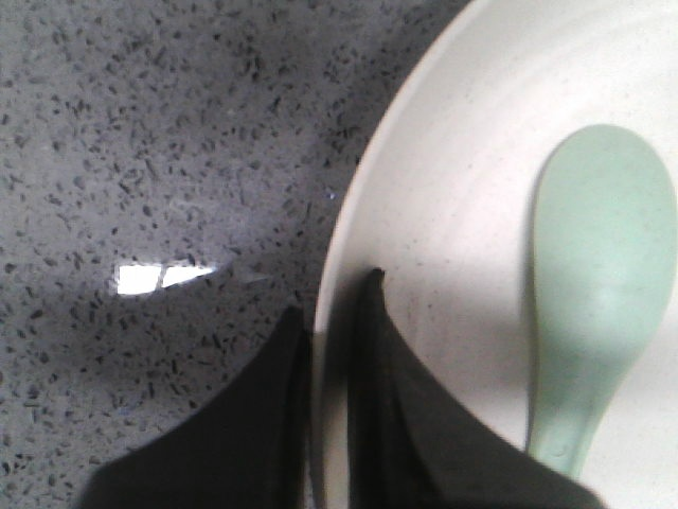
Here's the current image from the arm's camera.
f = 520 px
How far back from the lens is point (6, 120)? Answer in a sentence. From where the picture was taken, point (6, 120) is about 127 mm away.
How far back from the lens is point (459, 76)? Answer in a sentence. From where the picture was taken, point (459, 76) is about 124 mm away.
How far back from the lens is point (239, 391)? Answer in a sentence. From where the picture was taken, point (239, 391) is about 83 mm away.
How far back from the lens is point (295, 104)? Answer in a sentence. From where the picture was taken, point (295, 104) is about 132 mm away.
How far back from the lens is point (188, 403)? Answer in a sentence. From where the picture was taken, point (188, 403) is about 136 mm away.
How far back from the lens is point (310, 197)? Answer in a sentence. From where the picture was taken, point (310, 197) is about 134 mm away.
